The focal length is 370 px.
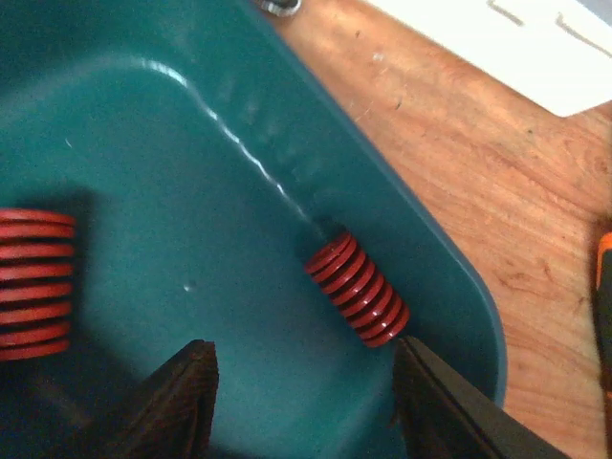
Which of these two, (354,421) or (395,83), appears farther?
(395,83)

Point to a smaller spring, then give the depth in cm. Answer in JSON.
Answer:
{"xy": [359, 301], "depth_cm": 17.6}

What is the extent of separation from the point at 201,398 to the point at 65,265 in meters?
0.11

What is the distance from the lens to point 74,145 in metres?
0.16

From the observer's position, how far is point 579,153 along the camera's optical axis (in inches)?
12.04

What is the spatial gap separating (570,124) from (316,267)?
27.5 cm

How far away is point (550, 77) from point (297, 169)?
0.689 ft

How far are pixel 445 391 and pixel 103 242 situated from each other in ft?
0.49

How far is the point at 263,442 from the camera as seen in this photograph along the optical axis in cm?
17.2

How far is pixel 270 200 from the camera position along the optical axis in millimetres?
194

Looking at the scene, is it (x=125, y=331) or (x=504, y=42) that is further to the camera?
(x=504, y=42)

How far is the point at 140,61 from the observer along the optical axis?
17.7cm

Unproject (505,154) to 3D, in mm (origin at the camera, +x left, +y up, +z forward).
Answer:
(-149, 54, 272)

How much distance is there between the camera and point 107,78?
0.17m

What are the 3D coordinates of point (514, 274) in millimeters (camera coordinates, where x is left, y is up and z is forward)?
(-147, -33, 255)

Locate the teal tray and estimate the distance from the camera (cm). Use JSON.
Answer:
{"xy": [124, 124], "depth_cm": 17.4}

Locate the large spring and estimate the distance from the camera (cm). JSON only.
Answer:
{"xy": [32, 282], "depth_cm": 13.1}

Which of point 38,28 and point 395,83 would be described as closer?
point 38,28

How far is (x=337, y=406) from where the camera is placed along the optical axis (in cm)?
18.8

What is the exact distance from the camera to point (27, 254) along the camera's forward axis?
129 mm
